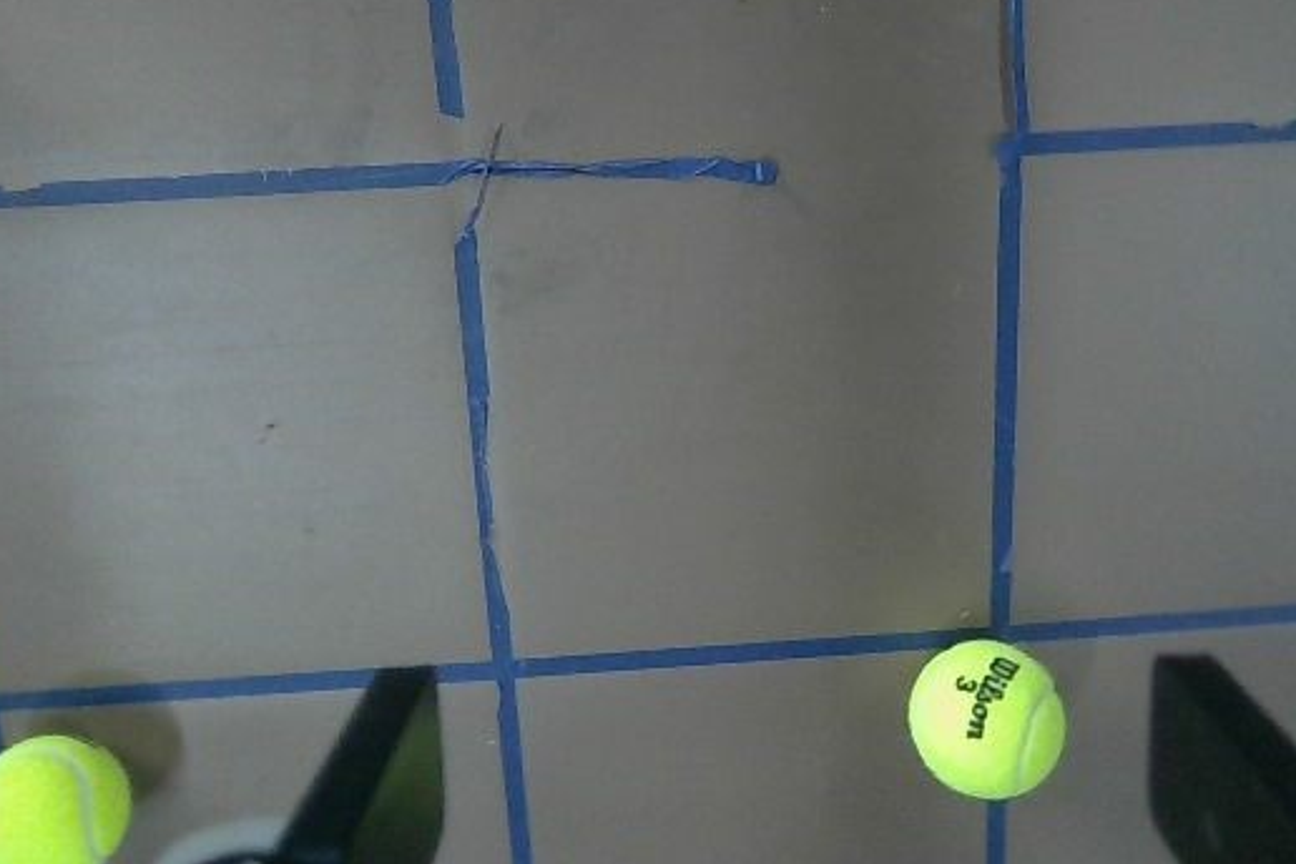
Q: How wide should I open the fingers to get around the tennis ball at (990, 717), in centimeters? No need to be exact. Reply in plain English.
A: The tennis ball at (990, 717) is roughly 7 cm across.
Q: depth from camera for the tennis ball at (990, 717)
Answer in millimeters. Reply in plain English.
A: In this image, the depth of the tennis ball at (990, 717) is roughly 509 mm.
